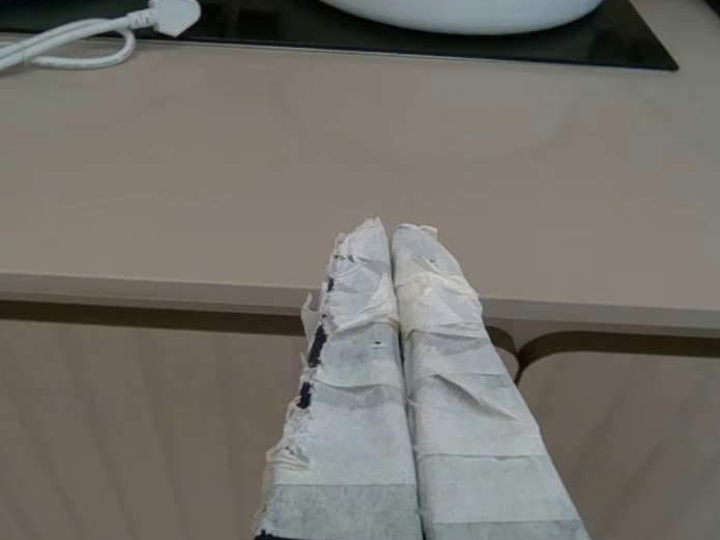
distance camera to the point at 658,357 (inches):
15
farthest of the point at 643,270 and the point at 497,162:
point at 497,162
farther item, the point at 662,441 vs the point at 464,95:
point at 464,95
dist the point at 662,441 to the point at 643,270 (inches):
5
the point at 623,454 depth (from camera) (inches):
18
